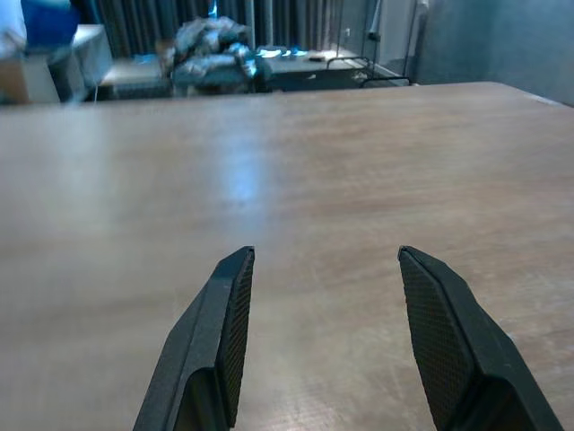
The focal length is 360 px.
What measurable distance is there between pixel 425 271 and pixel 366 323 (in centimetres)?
12.8

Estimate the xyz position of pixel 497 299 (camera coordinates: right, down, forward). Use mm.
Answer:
(132, 55, 227)

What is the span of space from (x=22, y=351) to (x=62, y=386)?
3.7 cm

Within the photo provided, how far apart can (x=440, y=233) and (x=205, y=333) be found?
0.253 metres

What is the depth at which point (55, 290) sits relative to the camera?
231 mm

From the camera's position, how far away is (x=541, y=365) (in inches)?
7.43

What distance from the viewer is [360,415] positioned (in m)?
0.165

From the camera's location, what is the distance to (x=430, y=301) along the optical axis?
87mm

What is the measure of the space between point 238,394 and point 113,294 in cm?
17.8

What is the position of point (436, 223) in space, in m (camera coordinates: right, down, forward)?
(0.123, 0.010, 0.298)

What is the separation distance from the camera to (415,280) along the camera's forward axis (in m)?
0.098

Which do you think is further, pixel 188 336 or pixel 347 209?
pixel 347 209

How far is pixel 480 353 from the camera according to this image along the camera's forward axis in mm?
69

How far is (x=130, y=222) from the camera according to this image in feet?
0.973

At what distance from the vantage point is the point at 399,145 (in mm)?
442

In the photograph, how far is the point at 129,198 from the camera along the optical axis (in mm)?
329

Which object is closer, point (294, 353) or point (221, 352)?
point (221, 352)

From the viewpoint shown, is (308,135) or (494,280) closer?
(494,280)

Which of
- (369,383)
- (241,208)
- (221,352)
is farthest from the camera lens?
(241,208)

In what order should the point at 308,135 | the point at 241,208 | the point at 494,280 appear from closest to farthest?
the point at 494,280, the point at 241,208, the point at 308,135

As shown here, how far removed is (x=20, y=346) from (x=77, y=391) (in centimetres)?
5.1

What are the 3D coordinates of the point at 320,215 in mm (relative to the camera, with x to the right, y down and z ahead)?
(28, 3, 308)

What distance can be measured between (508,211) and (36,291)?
0.367m
